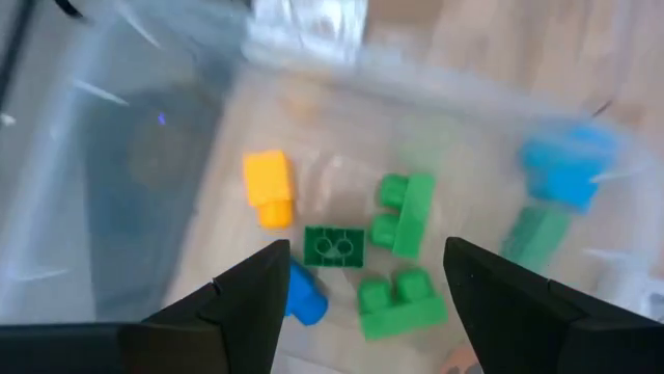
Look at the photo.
[request] As pictured, is the small green block @ <334, 247> to the left or the right of the gripper fingers?
[reply] left
[request] To get the yellow block @ <269, 187> to the small green block @ <334, 247>, which way does it have to go in the frame: down or up?
[reply] down
[request] Does a forward move of 300 millimetres take the gripper's fingertips past the small green block @ <334, 247>?
[reply] yes
